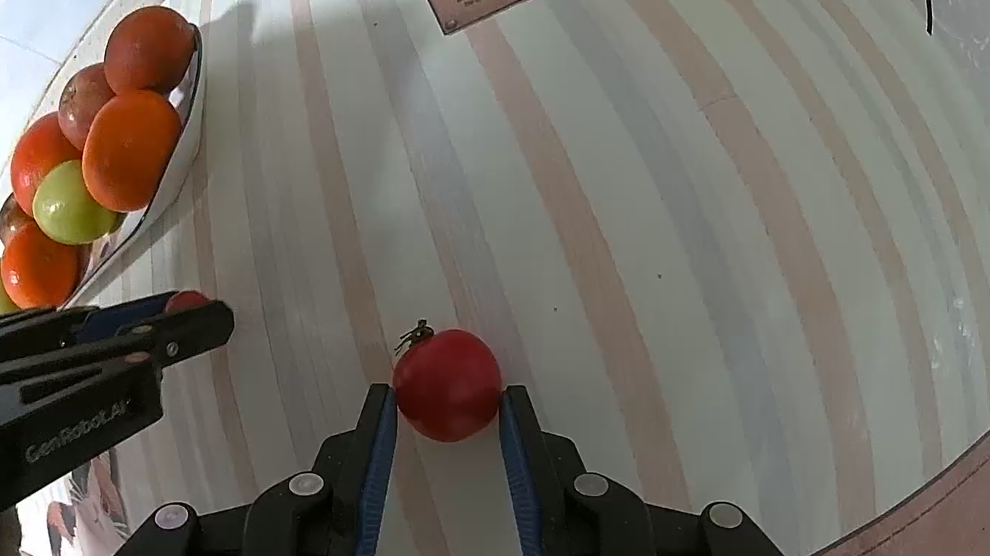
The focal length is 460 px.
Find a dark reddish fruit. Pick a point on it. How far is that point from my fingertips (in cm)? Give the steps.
Where the fingertips would meet: at (451, 408), depth: about 12.9 cm
Dark reddish fruit: at (447, 378), depth: about 11.5 cm
Ahead = object depth - fingertip depth = 11.5 - 12.9 = -1.4 cm
Right of the fingertips: about -0.1 cm
Down from the fingertips: about -1.2 cm
Distance = sqrt(ahead^2 + right^2 + down^2) = sqrt((-1.4)^2 + (-0.1)^2 + (-1.2)^2) = 1.8 cm
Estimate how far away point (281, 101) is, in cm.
19.6
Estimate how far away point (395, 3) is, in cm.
18.1
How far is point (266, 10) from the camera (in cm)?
21.9
